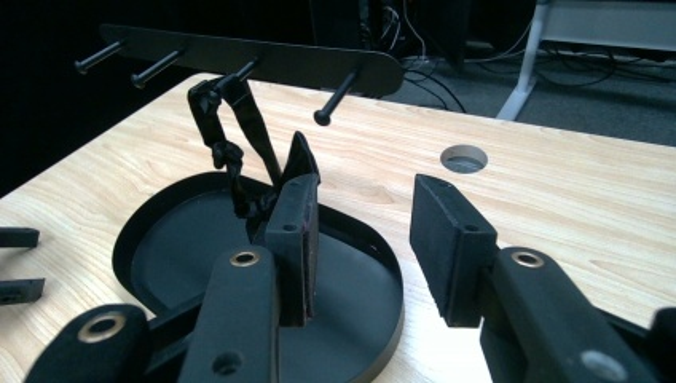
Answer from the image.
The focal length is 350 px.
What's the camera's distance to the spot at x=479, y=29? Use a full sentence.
The image puts the spot at x=479, y=29 at a depth of 1845 mm.
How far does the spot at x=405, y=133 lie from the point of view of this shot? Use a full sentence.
From where the picture was taken, the spot at x=405, y=133 is about 431 mm away.
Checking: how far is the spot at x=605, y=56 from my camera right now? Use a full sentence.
From where the picture was taken, the spot at x=605, y=56 is about 1590 mm away.
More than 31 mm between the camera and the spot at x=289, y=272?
Yes.
